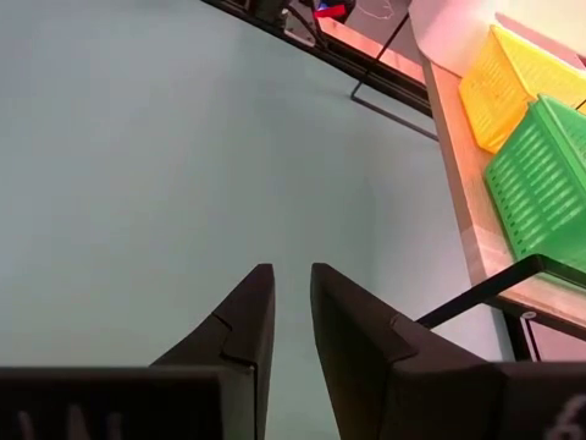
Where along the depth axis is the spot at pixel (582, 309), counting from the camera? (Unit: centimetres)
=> 25.9 cm
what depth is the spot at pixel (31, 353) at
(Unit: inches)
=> 9.2 in
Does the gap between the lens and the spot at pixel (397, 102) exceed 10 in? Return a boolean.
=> true
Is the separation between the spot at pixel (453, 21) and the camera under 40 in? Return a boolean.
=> true
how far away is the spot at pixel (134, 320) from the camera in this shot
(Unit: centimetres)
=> 27.5 cm
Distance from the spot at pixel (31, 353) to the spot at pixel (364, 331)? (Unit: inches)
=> 9.7 in
